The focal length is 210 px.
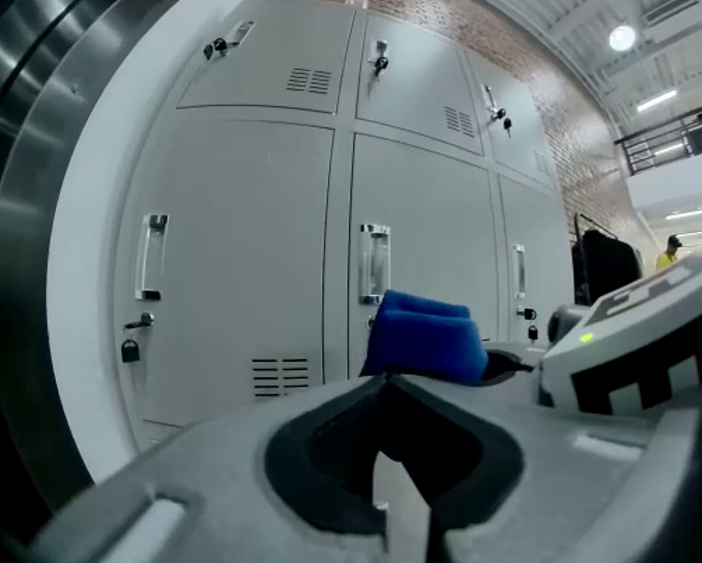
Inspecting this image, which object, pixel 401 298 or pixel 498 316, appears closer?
pixel 401 298

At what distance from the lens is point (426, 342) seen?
0.401ft

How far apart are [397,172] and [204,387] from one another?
0.391m

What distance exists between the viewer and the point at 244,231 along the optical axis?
0.248 metres

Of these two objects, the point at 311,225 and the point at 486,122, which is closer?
the point at 311,225

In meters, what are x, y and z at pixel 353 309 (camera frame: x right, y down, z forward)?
(0.003, 0.035, 0.265)

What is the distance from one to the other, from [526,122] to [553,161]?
0.456 ft

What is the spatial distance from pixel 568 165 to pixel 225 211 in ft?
7.148

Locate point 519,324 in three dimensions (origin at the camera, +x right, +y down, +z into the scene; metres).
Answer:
(0.312, 0.084, 0.313)

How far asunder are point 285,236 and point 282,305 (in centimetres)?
8.3

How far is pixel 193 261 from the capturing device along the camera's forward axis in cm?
23.5

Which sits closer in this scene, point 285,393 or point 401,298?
point 401,298

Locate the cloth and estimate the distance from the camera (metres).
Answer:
(422, 333), 0.123 metres

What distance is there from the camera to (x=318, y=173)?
0.269 metres

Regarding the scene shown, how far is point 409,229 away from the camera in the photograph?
0.938 feet

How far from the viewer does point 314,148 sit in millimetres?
270

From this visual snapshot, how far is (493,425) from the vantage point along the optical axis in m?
0.053

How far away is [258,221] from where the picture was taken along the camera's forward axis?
0.826ft
